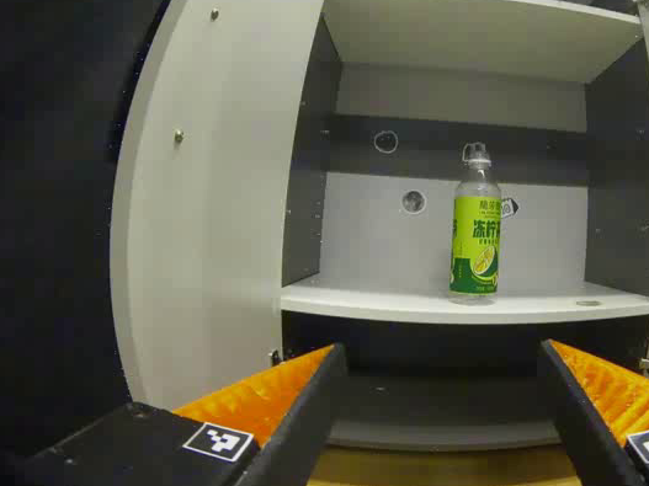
From where this photo was taken, how far away is the bottle at 474,225?
Answer:
Approx. 420 mm.
I'm checking: the point at 267,179 further than 600 mm from the camera? Reply YES or NO.
Answer:
NO.
Please give distance of the point at 238,134 from the bottle at 474,225.
Answer:
Approx. 277 mm.
Depth estimate for the point at 297,267, please.
Answer:
Approx. 560 mm.
Which is closest to the camera between the point at 190,170 and the point at 350,87?
Answer:
The point at 190,170.
Am I right that the point at 640,69 is closer to the camera than the point at 543,369, or not? Reply YES or NO.
Answer:
NO.
How far off is the point at 238,134 from whoever took this picture?
Answer:
Approx. 287 mm.
